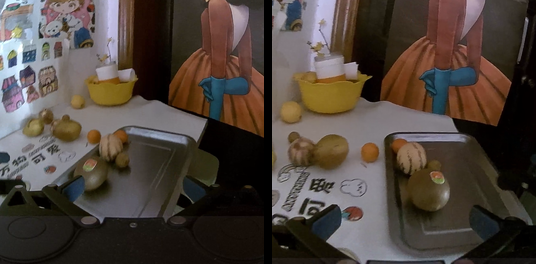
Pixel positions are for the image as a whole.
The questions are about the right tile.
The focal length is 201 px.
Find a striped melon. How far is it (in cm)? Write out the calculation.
Position in the image: (411, 158)
Opposite edges: (397, 165), (424, 150)
Apparent size = √((424 − 397)² + (165 − 150)²) = 31 px
Real size ≈ 5.1 cm
Depth = focal length × real size / apparent size = 201 × 5.1 / 31 = 33.1 cm
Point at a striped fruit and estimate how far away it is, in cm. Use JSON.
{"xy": [301, 150], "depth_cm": 29.3}
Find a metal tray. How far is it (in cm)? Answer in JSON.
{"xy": [468, 160], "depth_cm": 40.0}
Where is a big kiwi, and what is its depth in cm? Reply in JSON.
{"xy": [331, 151], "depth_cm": 29.3}
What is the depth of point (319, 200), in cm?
25.9
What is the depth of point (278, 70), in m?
0.389
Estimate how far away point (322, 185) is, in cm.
28.6
